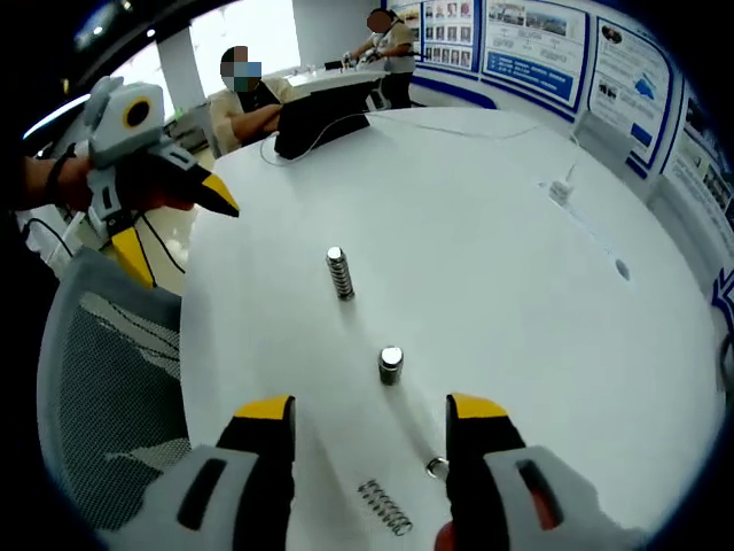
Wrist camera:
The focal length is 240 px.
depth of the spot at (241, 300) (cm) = 22.8
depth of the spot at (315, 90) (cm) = 136.8
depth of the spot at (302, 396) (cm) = 17.3
